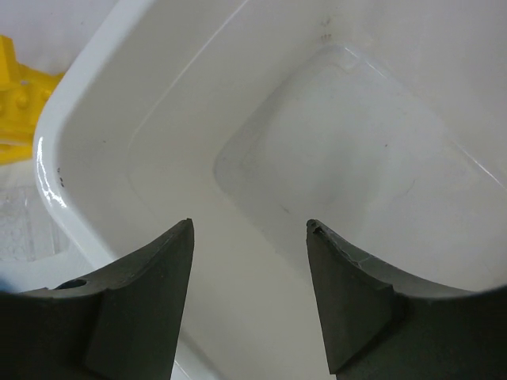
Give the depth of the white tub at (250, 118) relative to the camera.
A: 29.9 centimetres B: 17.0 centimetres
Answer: A: 29.9 centimetres
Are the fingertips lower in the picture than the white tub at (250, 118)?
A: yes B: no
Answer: A: yes
